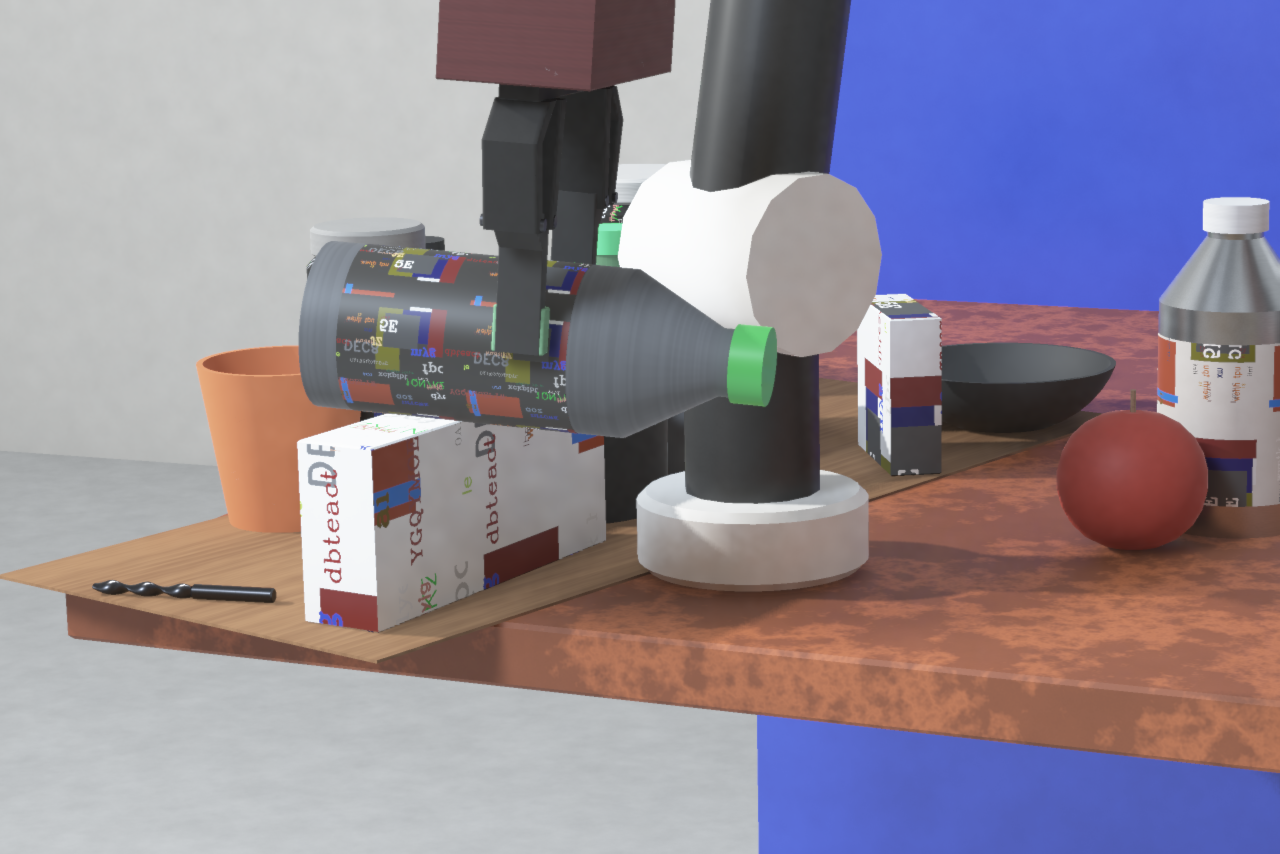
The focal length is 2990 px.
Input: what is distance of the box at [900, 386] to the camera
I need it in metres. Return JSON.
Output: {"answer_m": 1.51}
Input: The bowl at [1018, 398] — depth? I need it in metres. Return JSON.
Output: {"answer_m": 1.58}
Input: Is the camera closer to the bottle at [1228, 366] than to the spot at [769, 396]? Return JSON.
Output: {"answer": false}
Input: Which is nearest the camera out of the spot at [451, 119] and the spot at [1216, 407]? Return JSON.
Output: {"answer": "spot at [1216, 407]"}
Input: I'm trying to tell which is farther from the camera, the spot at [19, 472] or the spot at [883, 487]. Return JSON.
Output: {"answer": "spot at [19, 472]"}
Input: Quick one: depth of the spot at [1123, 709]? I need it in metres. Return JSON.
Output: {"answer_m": 1.16}
